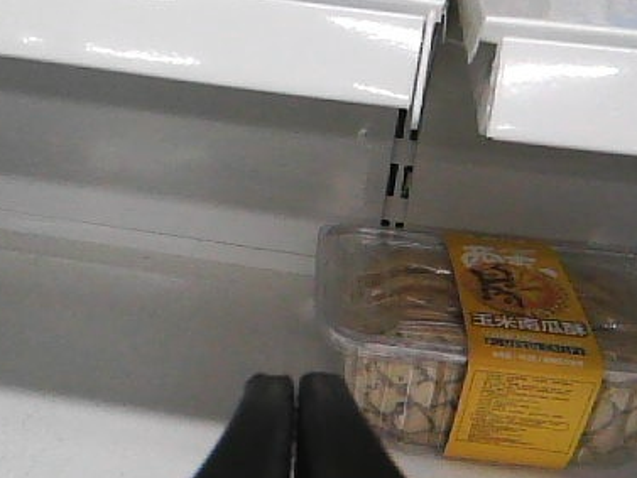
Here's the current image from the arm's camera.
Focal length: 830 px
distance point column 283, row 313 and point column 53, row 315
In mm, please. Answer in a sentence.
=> The straight-line distance between point column 283, row 313 and point column 53, row 315 is 171 millimetres.
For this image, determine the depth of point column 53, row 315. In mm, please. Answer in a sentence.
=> From the viewpoint of this photo, point column 53, row 315 is 613 millimetres away.
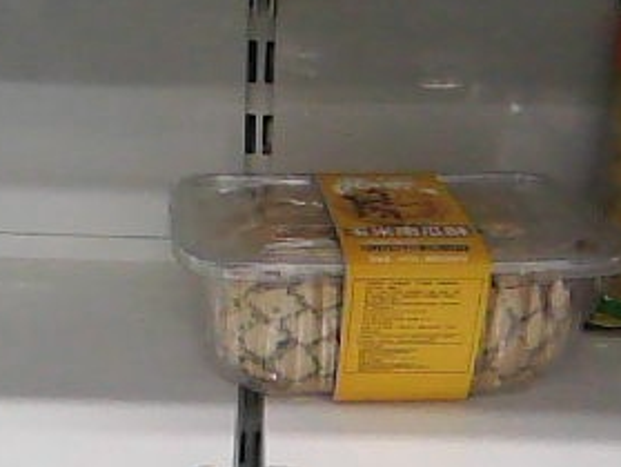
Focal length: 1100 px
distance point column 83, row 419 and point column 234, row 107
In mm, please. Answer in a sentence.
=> The straight-line distance between point column 83, row 419 and point column 234, row 107 is 261 millimetres.
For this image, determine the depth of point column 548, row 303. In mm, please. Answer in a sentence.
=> From the viewpoint of this photo, point column 548, row 303 is 572 millimetres away.
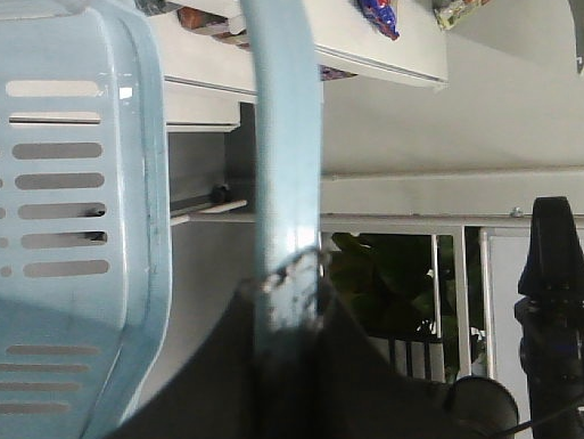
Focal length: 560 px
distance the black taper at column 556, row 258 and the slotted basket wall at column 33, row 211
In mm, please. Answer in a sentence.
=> The straight-line distance between the black taper at column 556, row 258 and the slotted basket wall at column 33, row 211 is 339 millimetres.
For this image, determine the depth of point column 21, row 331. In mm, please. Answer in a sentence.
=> From the viewpoint of this photo, point column 21, row 331 is 284 millimetres away.
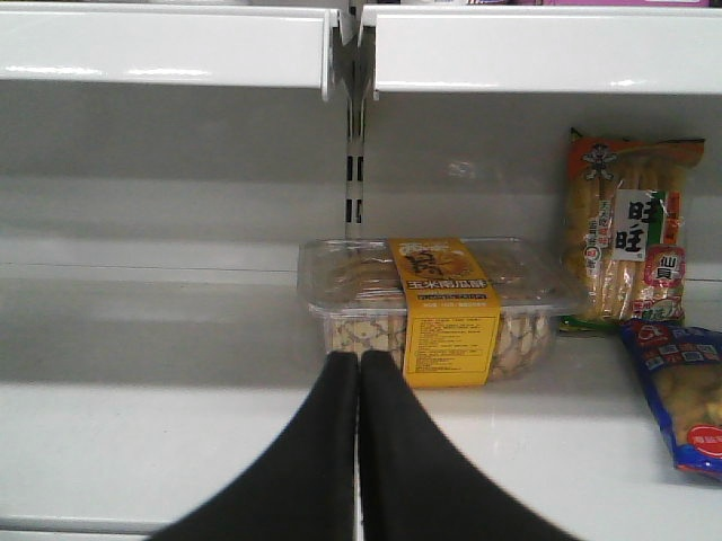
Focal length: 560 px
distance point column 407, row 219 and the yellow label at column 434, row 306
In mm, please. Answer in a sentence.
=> The straight-line distance between point column 407, row 219 and the yellow label at column 434, row 306 is 216 millimetres.
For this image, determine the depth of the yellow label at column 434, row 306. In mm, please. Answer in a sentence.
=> From the viewpoint of this photo, the yellow label at column 434, row 306 is 433 millimetres away.
